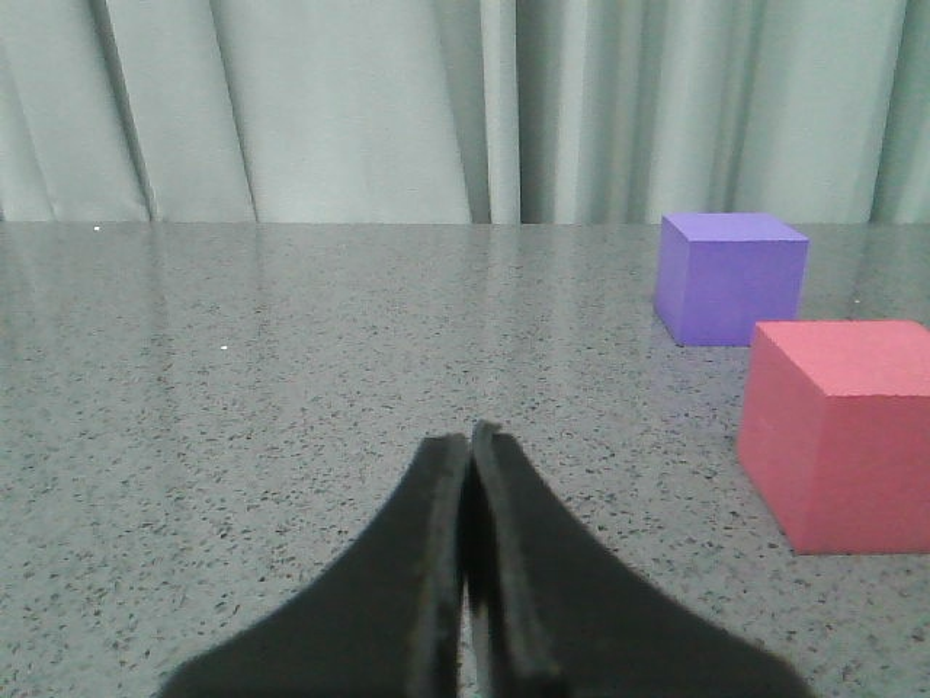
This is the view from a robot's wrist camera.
Question: Forward gap along the gripper's axis between gripper tips and the purple block located at 731,268?
Options: 14.5 centimetres | 26.1 centimetres
Answer: 26.1 centimetres

Question: In a straight line, how far is the pink-red block located at 834,429 from the fingertips?
Options: 32.4 centimetres | 15.5 centimetres
Answer: 15.5 centimetres

Question: Relative to my fingertips, how far to the side is the purple block located at 731,268?
Options: 14.2 centimetres to the right | 14.2 centimetres to the left
Answer: 14.2 centimetres to the right

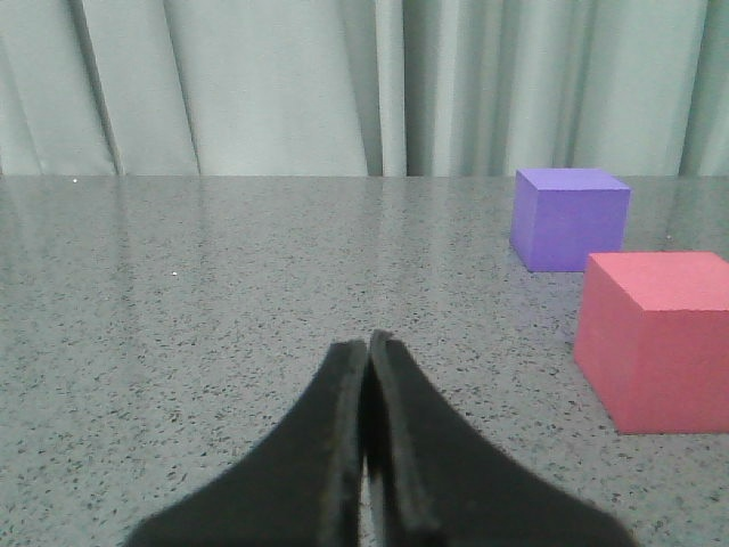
Question: Forward gap along the gripper's axis between gripper tips and the pink-red block located at 652,344?
Options: 6.3 centimetres | 15.2 centimetres | 23.7 centimetres | 9.8 centimetres
Answer: 9.8 centimetres

Question: In a straight line, how far is the purple block located at 571,211 from the fingertips?
Options: 81.4 centimetres | 30.0 centimetres | 49.4 centimetres
Answer: 30.0 centimetres

Question: Relative to my fingertips, how far to the side is the pink-red block located at 652,344?
Options: 11.5 centimetres to the right | 11.5 centimetres to the left
Answer: 11.5 centimetres to the right

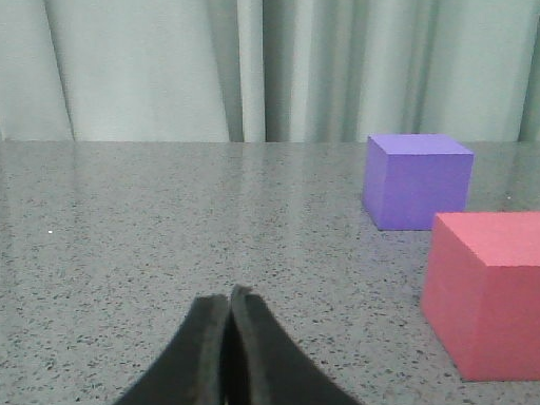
Question: Forward gap along the gripper's axis between gripper tips and the purple block located at 417,174?
Options: 26.1 centimetres | 18.3 centimetres
Answer: 26.1 centimetres

Question: In a straight line, how far is the pink-red block located at 494,281 from the fingertips?
Options: 15.3 centimetres | 8.1 centimetres | 4.3 centimetres
Answer: 15.3 centimetres

Question: Relative to my fingertips, how far to the side is the purple block located at 417,174?
Options: 14.1 centimetres to the right | 14.1 centimetres to the left
Answer: 14.1 centimetres to the right

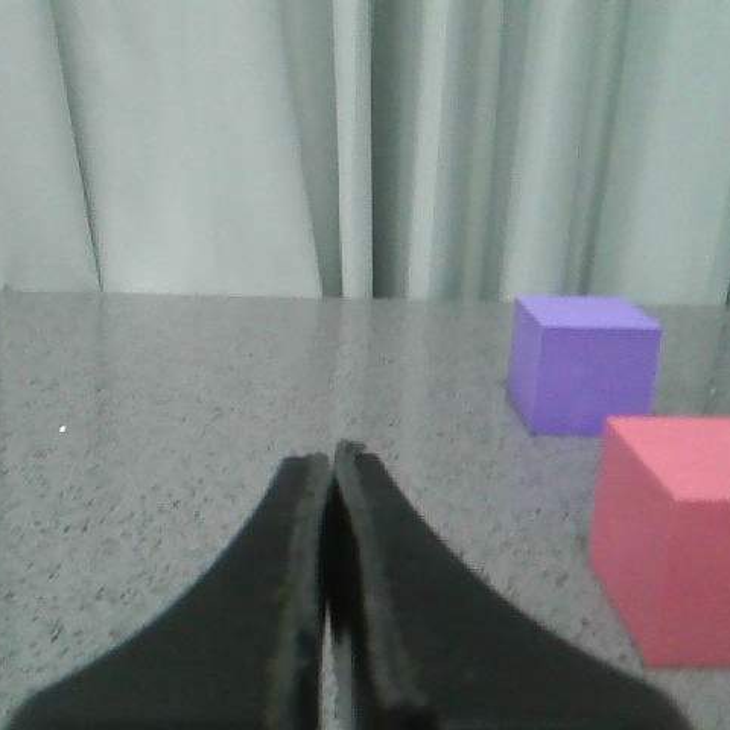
Question: Forward gap along the gripper's axis between gripper tips and the purple block located at 586,350?
Options: 8.2 centimetres | 14.6 centimetres | 4.6 centimetres | 25.8 centimetres
Answer: 25.8 centimetres

Question: In a straight line, how far is the pink-red block located at 703,501 from the fingertips?
Options: 30.4 centimetres | 15.7 centimetres
Answer: 15.7 centimetres

Question: Relative to my fingertips, how far to the side is the purple block located at 586,350?
Options: 13.6 centimetres to the left | 13.6 centimetres to the right
Answer: 13.6 centimetres to the right

